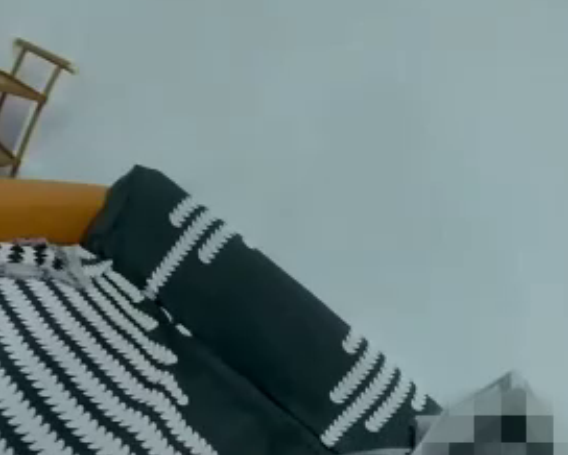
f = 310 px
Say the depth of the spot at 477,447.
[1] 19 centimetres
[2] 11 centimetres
2
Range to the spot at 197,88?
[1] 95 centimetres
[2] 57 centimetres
1
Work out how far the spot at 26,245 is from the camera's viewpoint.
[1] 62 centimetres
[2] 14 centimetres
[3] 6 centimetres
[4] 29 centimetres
1
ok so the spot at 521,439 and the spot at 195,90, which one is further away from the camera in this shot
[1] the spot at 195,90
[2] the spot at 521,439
1
